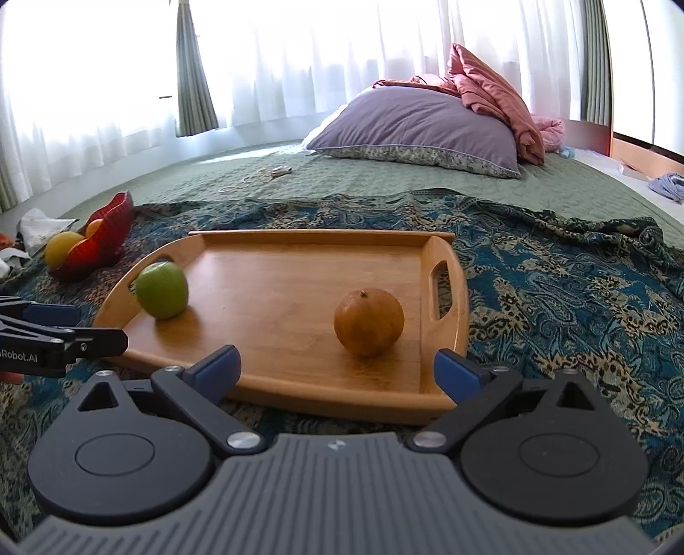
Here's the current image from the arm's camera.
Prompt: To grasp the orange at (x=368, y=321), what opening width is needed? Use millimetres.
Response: 50

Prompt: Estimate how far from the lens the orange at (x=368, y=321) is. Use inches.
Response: 8.3

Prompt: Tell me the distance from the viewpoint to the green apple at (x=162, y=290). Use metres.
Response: 0.266

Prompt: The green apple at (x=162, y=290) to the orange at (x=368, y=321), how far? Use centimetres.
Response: 19.3

